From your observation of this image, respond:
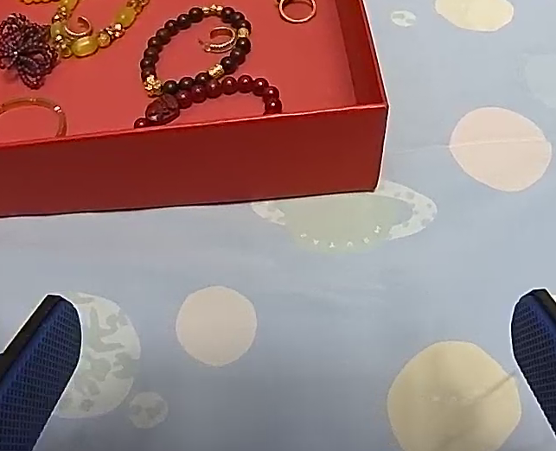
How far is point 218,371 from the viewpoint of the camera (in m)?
0.185

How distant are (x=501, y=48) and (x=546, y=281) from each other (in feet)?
0.444

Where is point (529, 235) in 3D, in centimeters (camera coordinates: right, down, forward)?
(10.1, 0.6, 20.1)

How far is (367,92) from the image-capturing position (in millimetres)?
205

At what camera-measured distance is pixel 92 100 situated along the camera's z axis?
258mm

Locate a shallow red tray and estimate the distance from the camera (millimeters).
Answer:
[122,181], 202 millimeters

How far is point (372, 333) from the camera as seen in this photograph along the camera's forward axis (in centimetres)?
18.7

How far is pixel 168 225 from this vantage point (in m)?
0.217

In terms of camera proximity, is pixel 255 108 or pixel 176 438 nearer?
pixel 176 438

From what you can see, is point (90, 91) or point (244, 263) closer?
point (244, 263)

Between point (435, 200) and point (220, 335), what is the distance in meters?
0.101

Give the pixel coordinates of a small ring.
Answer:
(297, 6)

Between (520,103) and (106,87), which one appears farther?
(106,87)

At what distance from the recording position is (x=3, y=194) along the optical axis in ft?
0.680

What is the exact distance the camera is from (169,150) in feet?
0.614

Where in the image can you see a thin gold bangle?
(15, 118)

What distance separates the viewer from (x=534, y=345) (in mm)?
100

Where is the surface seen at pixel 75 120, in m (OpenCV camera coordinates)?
(-0.102, -0.050, 0.251)

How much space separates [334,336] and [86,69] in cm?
19.4

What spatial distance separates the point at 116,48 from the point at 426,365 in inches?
8.94
